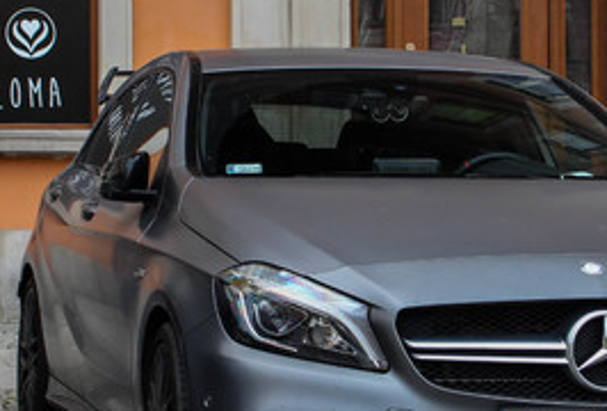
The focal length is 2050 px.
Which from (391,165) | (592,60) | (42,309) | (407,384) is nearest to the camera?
(407,384)

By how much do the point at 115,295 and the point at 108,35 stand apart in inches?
275

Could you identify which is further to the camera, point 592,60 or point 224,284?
point 592,60

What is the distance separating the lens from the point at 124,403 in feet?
21.0

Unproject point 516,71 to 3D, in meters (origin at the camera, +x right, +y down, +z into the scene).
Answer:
(0.76, -0.47, 7.25)

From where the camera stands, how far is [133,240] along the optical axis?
6.40 m

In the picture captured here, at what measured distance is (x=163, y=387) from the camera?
229 inches

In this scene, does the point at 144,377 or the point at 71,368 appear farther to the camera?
the point at 71,368

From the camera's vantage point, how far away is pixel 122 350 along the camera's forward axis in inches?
253

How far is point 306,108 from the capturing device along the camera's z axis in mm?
6614

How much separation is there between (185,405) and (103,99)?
3.63m

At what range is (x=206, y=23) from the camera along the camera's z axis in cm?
1353

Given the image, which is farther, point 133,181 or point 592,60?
point 592,60

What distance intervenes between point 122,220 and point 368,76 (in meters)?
0.95

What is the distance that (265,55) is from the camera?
704 cm

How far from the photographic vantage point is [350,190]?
6.02 meters

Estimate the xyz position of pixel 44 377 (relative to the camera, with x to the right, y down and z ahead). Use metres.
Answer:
(-1.03, 0.69, 8.22)

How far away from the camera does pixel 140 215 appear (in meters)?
6.49

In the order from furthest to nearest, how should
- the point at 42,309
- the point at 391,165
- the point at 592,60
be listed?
the point at 592,60 → the point at 42,309 → the point at 391,165

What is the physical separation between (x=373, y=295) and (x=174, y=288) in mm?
740

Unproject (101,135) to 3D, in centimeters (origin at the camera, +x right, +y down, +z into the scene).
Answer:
(-79, -27, 810)

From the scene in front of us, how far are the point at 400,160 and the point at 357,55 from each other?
0.80m

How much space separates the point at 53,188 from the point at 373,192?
8.83 feet
